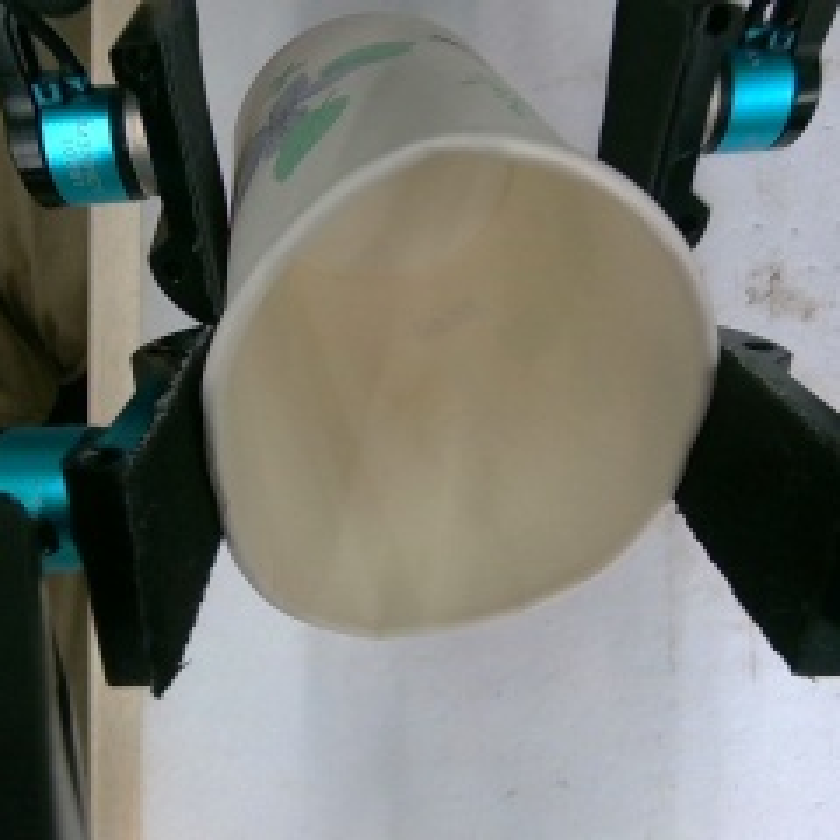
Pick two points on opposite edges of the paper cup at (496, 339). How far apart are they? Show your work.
Actual size ≈ 5.5 cm
Endpoints: (229, 304), (712, 368)
Size in the image = √((712 − 229)² + (368 − 304)²) = 487 px
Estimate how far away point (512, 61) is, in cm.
20.9
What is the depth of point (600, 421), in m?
0.10
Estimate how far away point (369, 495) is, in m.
0.11
